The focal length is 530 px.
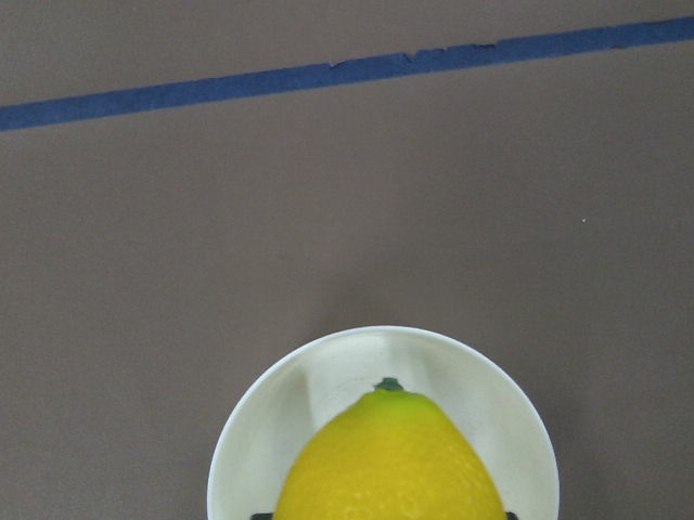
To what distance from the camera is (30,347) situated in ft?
0.729

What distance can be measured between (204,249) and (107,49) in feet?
0.302

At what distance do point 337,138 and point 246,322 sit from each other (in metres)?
0.087

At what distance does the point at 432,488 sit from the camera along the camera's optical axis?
172 mm

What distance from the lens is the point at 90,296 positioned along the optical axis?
0.223 metres

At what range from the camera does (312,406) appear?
22.2 centimetres

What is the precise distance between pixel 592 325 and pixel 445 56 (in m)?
0.132

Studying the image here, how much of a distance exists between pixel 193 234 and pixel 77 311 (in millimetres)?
59

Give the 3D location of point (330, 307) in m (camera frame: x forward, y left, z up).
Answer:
(0.227, 0.027, -0.020)

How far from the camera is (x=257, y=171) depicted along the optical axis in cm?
22.4

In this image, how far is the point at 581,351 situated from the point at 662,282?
0.047 metres

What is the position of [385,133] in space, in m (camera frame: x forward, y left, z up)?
(0.225, 0.004, 0.053)

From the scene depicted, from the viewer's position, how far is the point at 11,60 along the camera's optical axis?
0.714 ft

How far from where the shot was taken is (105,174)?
0.221m

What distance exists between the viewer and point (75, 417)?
0.735ft

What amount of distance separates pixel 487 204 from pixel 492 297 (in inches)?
1.58

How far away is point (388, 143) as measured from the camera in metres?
0.225

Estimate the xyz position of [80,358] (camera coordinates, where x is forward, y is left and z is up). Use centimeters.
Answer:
(22.3, 13.2, -4.2)
